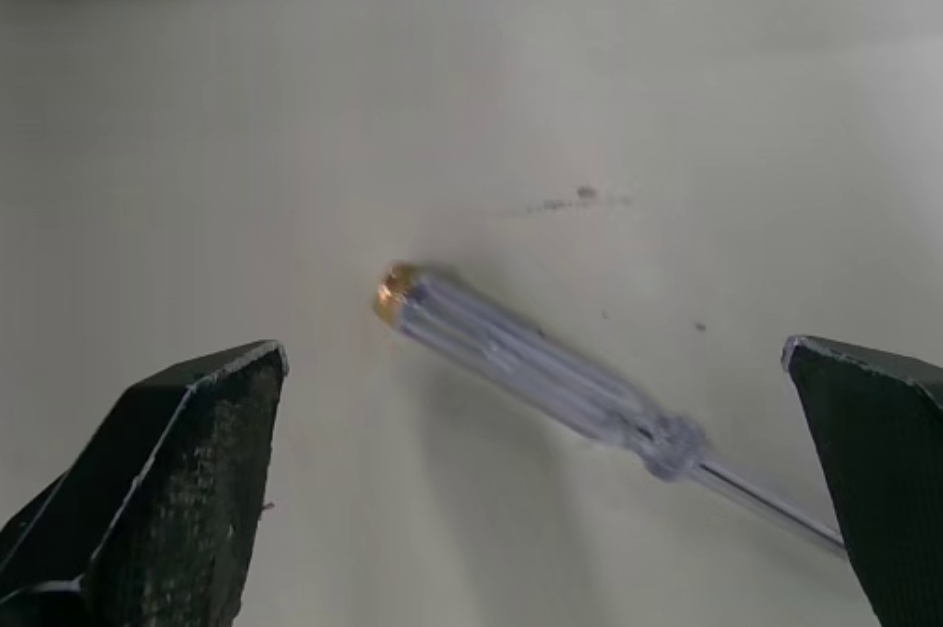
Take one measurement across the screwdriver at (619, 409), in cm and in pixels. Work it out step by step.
Real span ≈ 1.4 cm
Endpoints: (600, 442), (634, 385)
Span in the image = √((634 − 600)² + (442 − 385)²) = 66 px
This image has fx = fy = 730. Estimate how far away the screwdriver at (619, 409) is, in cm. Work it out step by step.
Distance = focal length × real span ÷ span in the image = 730 × 1.4 ÷ 66 = 15.5 cm
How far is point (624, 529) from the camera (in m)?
0.138
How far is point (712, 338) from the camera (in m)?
0.149
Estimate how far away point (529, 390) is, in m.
0.143
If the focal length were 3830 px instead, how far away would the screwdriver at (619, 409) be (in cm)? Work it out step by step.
Distance = focal length × real span ÷ span in the image = 3830 × 1.4 ÷ 66 = 81.2 cm
